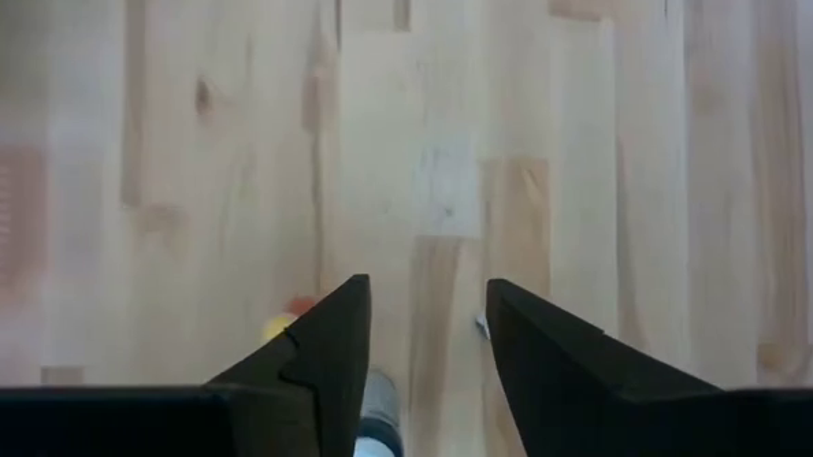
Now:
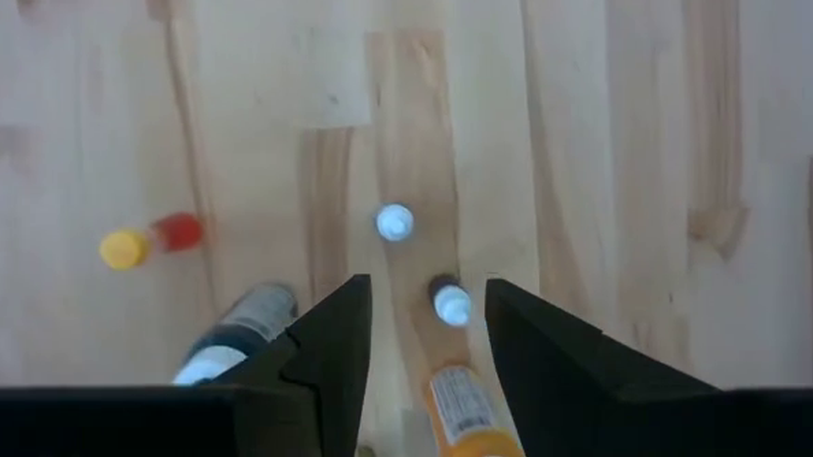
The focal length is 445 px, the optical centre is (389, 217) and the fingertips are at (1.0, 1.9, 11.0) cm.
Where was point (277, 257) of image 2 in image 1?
[382, 347]
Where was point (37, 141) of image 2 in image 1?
[188, 222]
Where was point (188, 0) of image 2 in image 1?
[336, 119]
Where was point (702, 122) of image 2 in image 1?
[771, 263]
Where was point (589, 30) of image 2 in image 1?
[673, 175]
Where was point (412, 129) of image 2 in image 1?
[515, 244]
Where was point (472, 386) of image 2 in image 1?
out of view
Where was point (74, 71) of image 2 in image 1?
[231, 167]
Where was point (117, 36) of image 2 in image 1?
[271, 142]
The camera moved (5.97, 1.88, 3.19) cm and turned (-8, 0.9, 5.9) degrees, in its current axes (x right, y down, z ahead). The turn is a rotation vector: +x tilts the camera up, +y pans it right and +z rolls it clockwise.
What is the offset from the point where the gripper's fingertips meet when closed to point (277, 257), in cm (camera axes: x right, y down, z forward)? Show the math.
In image 1: (382, 347)
Lens distortion: small
Corrected for the turn = (382, 347) rotated by (8, -0.9, -5.9) degrees = (385, 282)
Shift in x = 385 − 277 = 108 px
Pixels from centre = 385 − 389 = -4 px
Depth = (focal length × move right − pixels from centre × move ahead) ÷ shift = (445 × 5.97 − (-4) × 3.19) ÷ 108 = (2656.65 − (-12.76)) ÷ 108 = 2669.41 ÷ 108 = 24.7 cm
Right of the camera = (x − centre x) × depth ÷ focal length = (277 − 389) × 24.7 ÷ 445 = -6.2 cm
Down from the camera = (y − centre y) × depth ÷ focal length = (257 − 217) × 24.7 ÷ 445 = 2.2 cm
From the fingertips = (right, down, depth) − fingertips = (-6.2, 2.2, 24.7) − (1.0, 1.9, 11.0) = (-7.2, 0.3, 13.7) cm
Between the fingers? no
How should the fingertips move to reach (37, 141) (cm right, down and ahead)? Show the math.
In image 1: (188, 222)
Lens distortion: small
Corrected for the turn = (188, 222) rotated by (8, -0.9, -5.9) degrees = (177, 181)
Shift in x = 177 − 37 = 140 px
Pixels from centre = 177 − 389 = -212 px
Depth = (focal length × move right − pixels from centre × move ahead) ÷ shift = (445 × 5.97 − (-212) × 3.19) ÷ 140 = (2656.65 − (-676.28)) ÷ 140 = 3332.93 ÷ 140 = 23.8 cm
Right of the camera ≈ -19.1 cm
Down from the camera ≈ -4.2 cm
From the fingertips = (right, down, depth) − fingertips = (-19.1, -4.2, 23.8) − (1.0, 1.9, 11.0) = (-20.1, -6.1, 12.8) cm
Between the fingers? no
